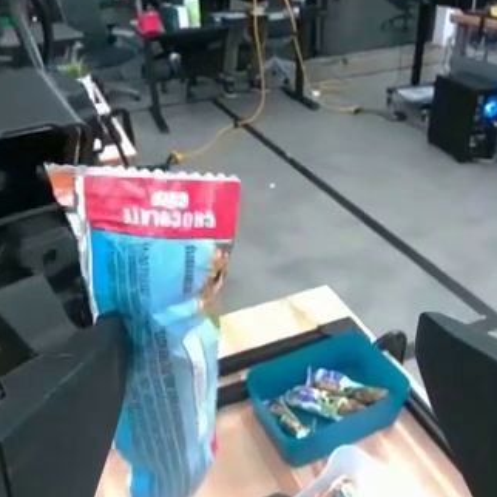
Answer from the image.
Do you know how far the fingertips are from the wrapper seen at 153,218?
3.8 cm

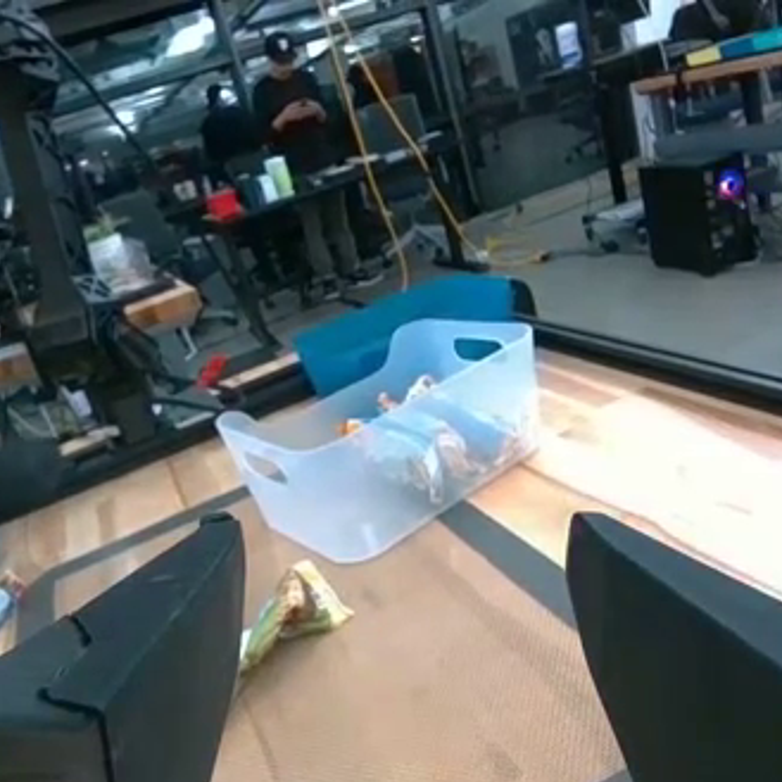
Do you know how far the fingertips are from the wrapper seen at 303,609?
31.9 cm

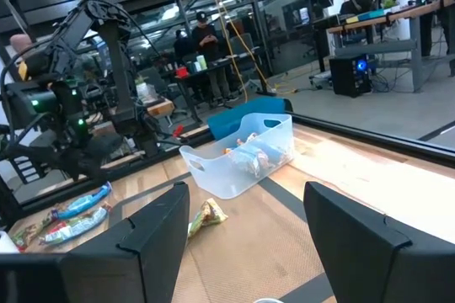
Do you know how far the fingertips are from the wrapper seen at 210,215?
31.7 cm

